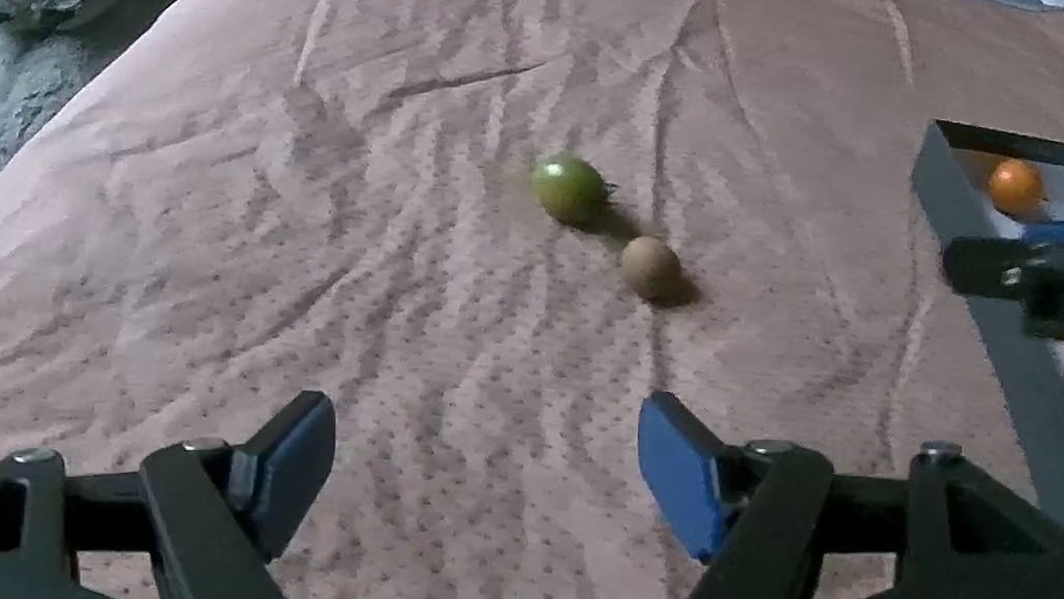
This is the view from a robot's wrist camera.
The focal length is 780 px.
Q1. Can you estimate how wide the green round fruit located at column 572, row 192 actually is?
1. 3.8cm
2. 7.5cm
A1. 1

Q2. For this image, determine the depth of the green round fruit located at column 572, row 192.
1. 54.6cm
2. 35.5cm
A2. 2

